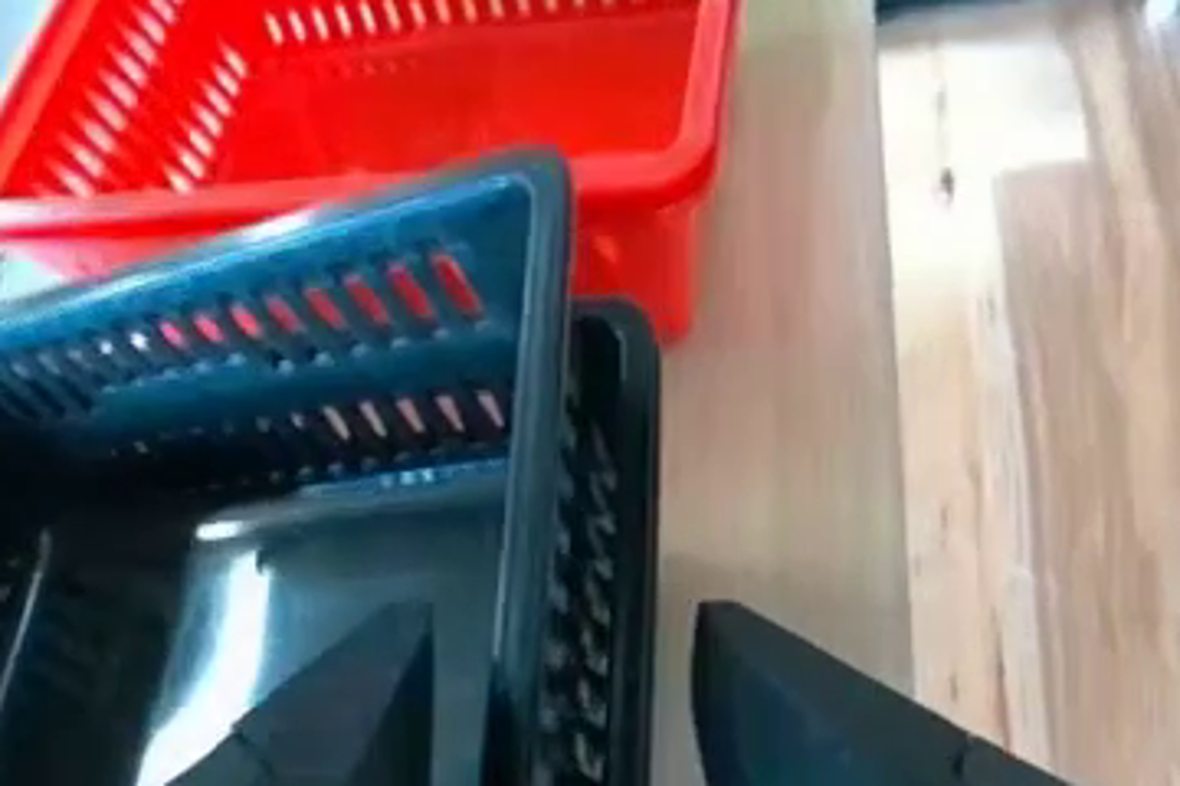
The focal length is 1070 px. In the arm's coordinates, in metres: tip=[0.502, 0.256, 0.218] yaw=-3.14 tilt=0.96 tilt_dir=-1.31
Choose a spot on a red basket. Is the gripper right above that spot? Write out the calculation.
Red basket: at (329, 27)
Where the gripper would land: (584, 653)
Error right in the image ≈ -0.074 m
Error up in the image ≈ 0.206 m
Image right, in the arm's axes = (cos(yaw), sin(yaw)) = (cos(-3.14), sin(-3.14)) = (-1.000, -0.002)
Image up, in the arm's axes = (-sin(yaw), cos(yaw)) = (0.002, -1.000)
Move = error right × image right + error up × image up = -0.074 × (-1.000, -0.002) + 0.206 × (0.002, -1.000) = (0.074, -0.206) m
Goal = tip + move = (0.502, 0.256) + (0.074, -0.206) = (0.576, 0.050) m
Length of the move = √(0.074² + (-0.206)²) = 0.219 m
Lined up (within 0.02 m)? 0.219 ≥ 0.02, so no
